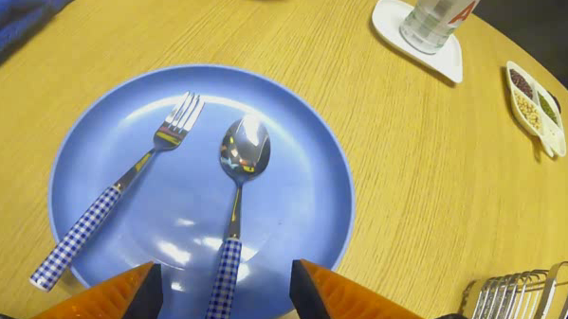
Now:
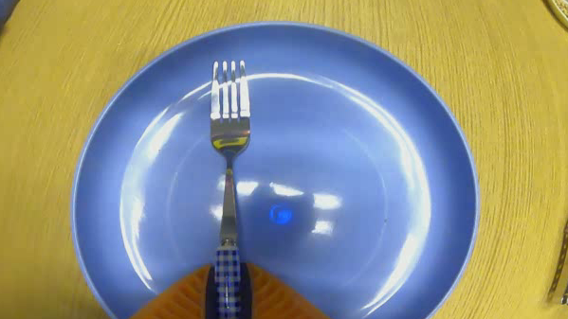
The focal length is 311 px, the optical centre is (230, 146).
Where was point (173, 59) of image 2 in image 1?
[163, 76]
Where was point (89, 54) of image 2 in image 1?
[109, 59]
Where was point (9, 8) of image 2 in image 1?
[63, 4]
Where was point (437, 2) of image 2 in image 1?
[383, 83]
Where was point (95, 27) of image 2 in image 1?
[120, 42]
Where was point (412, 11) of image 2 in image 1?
[356, 86]
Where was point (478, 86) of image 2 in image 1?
[390, 149]
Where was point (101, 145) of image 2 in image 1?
[96, 115]
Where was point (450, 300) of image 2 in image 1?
hidden
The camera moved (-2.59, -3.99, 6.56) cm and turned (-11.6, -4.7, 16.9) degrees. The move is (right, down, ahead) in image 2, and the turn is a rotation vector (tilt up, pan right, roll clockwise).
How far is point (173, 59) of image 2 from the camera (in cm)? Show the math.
Same point in image 1: (163, 76)
Lens distortion: too large to triangulate
Depth ≈ 15.2 cm
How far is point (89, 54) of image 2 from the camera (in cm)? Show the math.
Same point in image 1: (109, 59)
Lens distortion: too large to triangulate
Depth ≈ 20.1 cm
